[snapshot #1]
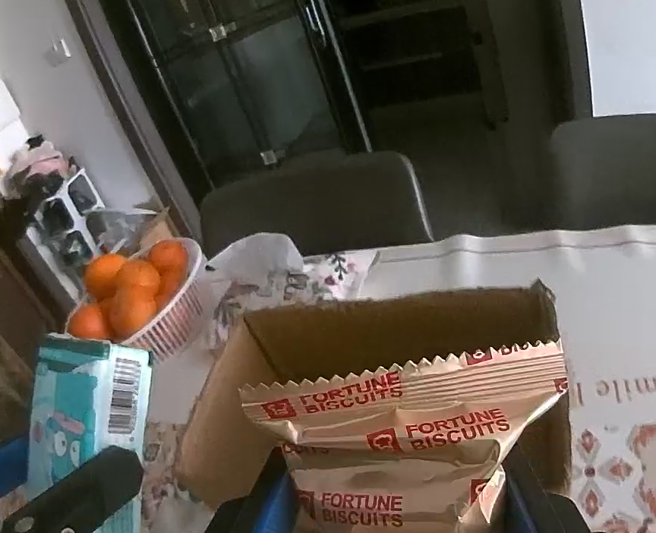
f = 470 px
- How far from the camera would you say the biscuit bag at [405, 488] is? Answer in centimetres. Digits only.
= 8.6
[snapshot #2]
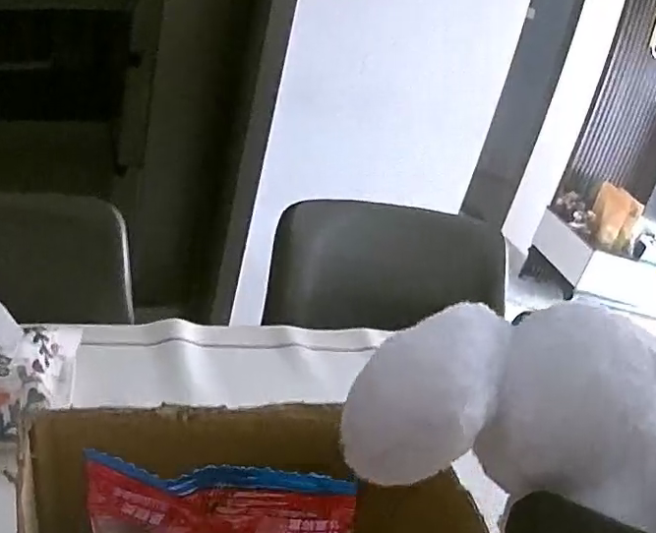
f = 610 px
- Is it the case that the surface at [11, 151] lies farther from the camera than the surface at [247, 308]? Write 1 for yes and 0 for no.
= 1
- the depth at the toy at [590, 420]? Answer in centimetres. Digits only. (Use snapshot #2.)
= 13.0
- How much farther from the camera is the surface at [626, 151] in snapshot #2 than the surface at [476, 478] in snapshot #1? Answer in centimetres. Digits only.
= 269.0
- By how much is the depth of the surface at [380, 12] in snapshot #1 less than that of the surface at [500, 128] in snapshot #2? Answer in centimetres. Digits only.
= 49.4
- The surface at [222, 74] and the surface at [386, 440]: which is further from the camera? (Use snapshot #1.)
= surface at [222, 74]
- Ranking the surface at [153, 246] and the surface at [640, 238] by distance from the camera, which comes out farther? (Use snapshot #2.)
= surface at [640, 238]
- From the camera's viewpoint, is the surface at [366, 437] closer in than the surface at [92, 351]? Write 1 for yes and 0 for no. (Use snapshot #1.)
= 1
